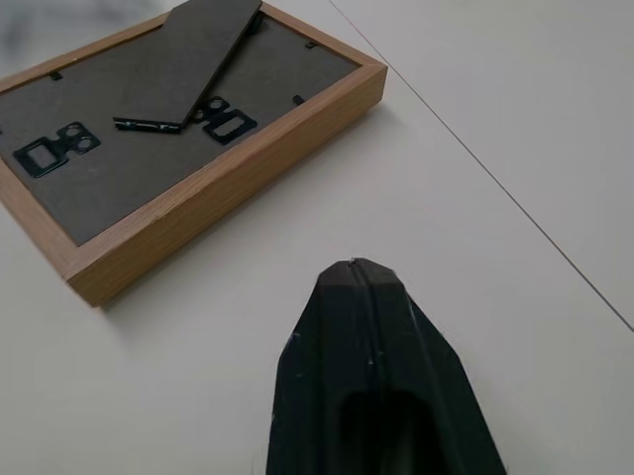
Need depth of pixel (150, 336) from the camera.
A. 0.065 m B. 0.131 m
B. 0.131 m
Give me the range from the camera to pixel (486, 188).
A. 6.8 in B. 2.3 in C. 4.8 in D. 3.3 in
A. 6.8 in
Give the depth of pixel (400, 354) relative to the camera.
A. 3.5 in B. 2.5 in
B. 2.5 in
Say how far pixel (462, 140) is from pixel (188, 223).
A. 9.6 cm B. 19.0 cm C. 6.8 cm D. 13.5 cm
D. 13.5 cm
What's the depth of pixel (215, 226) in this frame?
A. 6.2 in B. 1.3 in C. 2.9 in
A. 6.2 in
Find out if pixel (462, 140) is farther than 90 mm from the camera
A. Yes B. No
A. Yes
